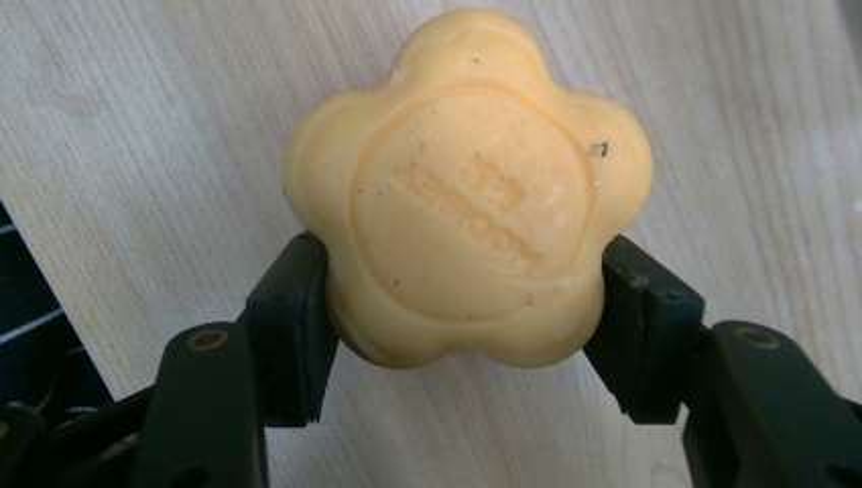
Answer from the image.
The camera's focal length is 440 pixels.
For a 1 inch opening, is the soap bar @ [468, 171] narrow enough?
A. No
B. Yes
A
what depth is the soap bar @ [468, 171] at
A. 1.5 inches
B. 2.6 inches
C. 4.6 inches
B
